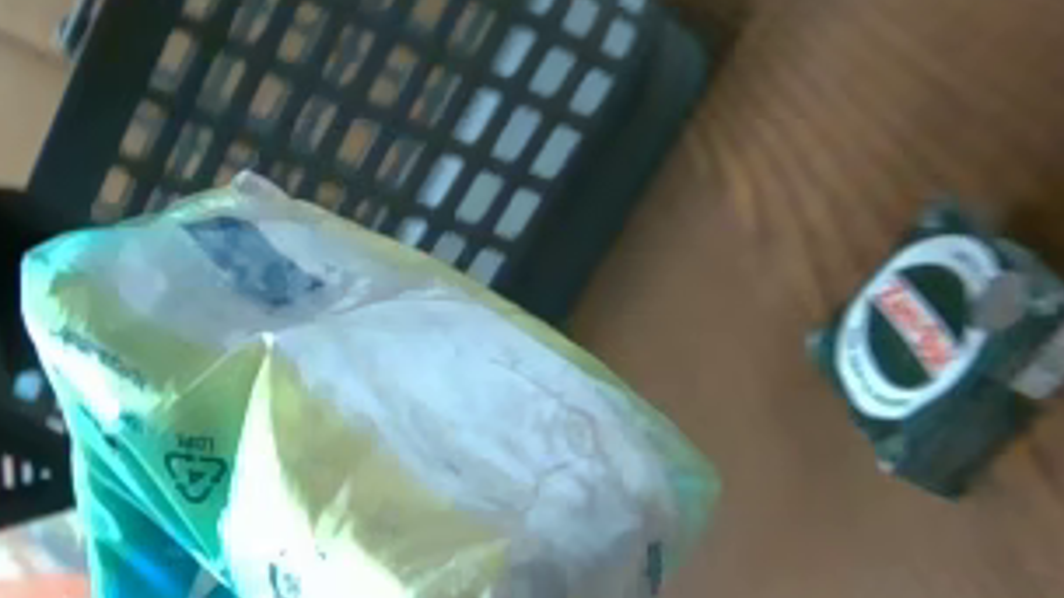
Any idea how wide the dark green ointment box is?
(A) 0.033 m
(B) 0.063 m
(B)
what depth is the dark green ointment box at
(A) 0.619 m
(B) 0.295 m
(B)
